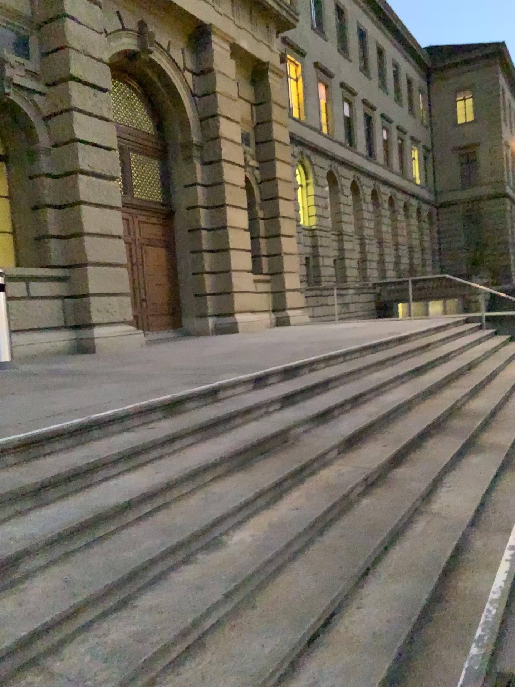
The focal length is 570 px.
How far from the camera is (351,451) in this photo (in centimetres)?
420

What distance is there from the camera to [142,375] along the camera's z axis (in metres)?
4.74

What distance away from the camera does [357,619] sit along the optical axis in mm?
2520

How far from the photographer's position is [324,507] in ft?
11.0

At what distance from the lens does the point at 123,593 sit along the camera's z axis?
7.45 ft

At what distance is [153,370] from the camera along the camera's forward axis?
4.93 meters

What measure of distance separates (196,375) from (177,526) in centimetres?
204

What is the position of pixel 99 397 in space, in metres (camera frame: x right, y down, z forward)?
(-1.11, 0.43, 4.03)

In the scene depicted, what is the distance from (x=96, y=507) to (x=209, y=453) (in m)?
0.94

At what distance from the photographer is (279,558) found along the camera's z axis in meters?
2.80

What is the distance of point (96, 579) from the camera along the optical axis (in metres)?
2.27

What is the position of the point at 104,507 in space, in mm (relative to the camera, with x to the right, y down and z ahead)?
(-716, 807, 2693)

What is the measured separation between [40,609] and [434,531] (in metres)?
2.32

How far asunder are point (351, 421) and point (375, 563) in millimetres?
1536

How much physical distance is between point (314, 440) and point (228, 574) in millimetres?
1696

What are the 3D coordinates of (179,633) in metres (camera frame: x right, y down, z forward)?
(-0.29, 1.13, 2.17)

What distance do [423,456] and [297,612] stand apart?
2.42 m

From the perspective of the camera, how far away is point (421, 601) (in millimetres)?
2717
